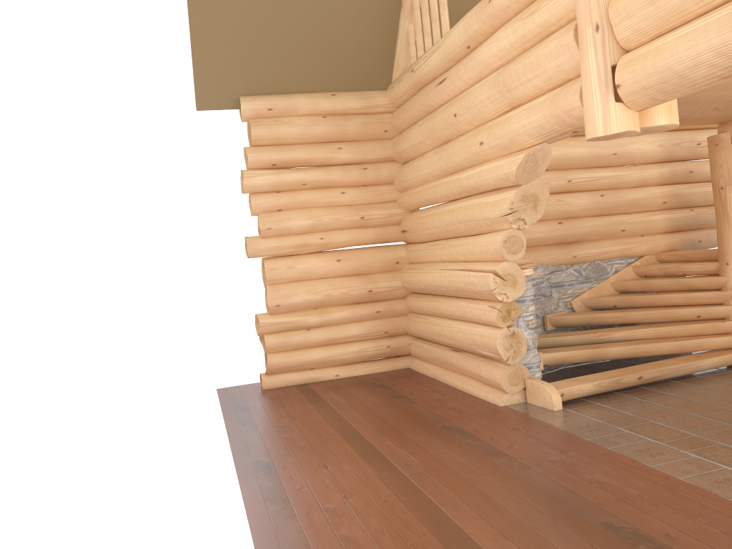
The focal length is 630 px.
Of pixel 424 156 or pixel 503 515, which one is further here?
pixel 424 156

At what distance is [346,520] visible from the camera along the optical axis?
4.51 metres

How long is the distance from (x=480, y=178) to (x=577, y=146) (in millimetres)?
2350

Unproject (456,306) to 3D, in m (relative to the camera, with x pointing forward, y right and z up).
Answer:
(8.18, 1.17, -0.41)

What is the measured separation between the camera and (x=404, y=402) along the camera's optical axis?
7.84m

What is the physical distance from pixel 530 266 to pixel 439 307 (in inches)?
52.9

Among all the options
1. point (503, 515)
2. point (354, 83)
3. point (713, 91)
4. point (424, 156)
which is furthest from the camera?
point (354, 83)

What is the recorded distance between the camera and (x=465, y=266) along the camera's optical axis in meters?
7.81

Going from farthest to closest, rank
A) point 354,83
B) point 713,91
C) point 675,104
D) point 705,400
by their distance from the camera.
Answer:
point 354,83, point 705,400, point 713,91, point 675,104

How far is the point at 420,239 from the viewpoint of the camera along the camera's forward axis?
31.4 ft

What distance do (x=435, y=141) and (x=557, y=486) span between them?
16.5ft

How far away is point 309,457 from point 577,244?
197 inches

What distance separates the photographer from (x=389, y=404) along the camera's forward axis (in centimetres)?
781

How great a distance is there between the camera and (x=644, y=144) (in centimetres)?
896

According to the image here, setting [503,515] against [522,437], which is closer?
[503,515]

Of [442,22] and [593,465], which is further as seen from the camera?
[442,22]

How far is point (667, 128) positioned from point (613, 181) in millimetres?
3891

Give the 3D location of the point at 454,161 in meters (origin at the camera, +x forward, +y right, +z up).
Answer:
(7.76, 1.08, 1.38)

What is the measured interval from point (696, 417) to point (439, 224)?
384cm

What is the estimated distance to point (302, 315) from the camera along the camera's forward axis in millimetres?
9642

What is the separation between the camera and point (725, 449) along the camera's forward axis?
201 inches

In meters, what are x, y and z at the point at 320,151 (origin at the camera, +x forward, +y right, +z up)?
(9.60, -0.69, 1.87)

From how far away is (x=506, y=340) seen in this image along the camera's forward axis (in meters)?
7.10
